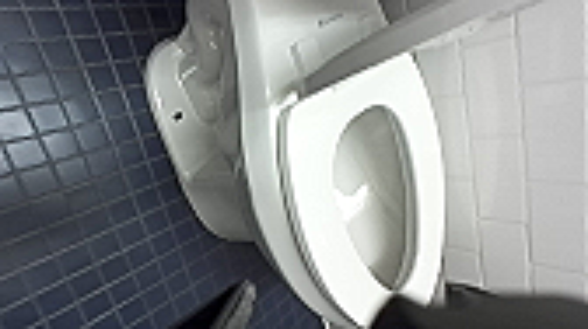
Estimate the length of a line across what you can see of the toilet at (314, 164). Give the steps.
True size ≈ 52.3 cm
Endpoints: (173, 164), (439, 164)
Size in the image = 439 − 173 = 266 px
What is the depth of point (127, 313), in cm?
63.5
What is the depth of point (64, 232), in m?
0.57
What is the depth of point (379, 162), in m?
0.52
